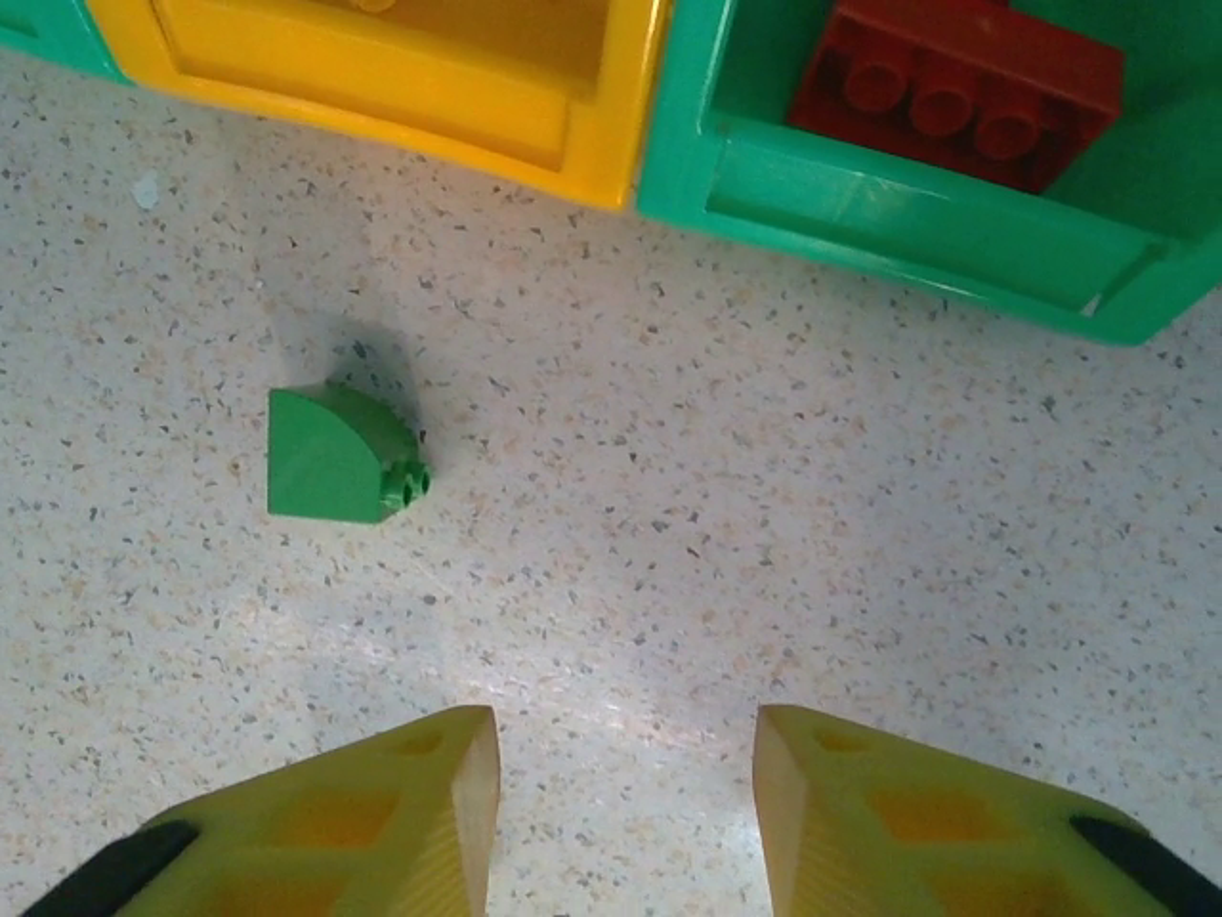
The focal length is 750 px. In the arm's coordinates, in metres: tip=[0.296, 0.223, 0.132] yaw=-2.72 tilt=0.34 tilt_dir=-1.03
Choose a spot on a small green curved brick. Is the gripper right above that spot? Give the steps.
Small green curved brick: pixel (340, 461)
Going straight down, the gripper lands at: (640, 537)
Gap right in the picture ≈ -0.073 m
Gap up in the picture ≈ 0.026 m
Picture right, in the arm's axes = (cos(yaw), sin(yaw)) = (cos(-2.72), sin(-2.72)) = (-0.912, -0.409)
Picture up, in the arm's axes = (-sin(yaw), cos(yaw)) = (0.409, -0.912)
Move = gap right × picture right + gap up × picture up = -0.073 × (-0.912, -0.409) + 0.026 × (0.409, -0.912) = (0.077, 0.006) m
Goal = tip + move = (0.296, 0.223) + (0.077, 0.006) = (0.373, 0.229) m
Length of the move = √(0.077² + 0.006²) = 0.077 m
Lined up (within 0.02 m)? 0.077 ≥ 0.02, so no
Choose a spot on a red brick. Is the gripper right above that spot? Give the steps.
Red brick: pixel (955, 86)
Going straight down, the gripper lands at: (640, 537)
Gap right in the picture ≈ 0.070 m
Gap up in the picture ≈ 0.107 m
Picture right, in the arm's axes = (cos(yaw), sin(yaw)) = (cos(-2.72), sin(-2.72)) = (-0.912, -0.409)
Picture up, in the arm's axes = (-sin(yaw), cos(yaw)) = (0.409, -0.912)
Move = gap right × picture right + gap up × picture up = 0.070 × (-0.912, -0.409) + 0.107 × (0.409, -0.912) = (-0.020, -0.126) m
Goal = tip + move = (0.296, 0.223) + (-0.020, -0.126) = (0.276, 0.097) m
Length of the move = √((-0.020)² + (-0.126)²) = 0.128 m
Lined up (within 0.02 m)? 0.128 ≥ 0.02, so no
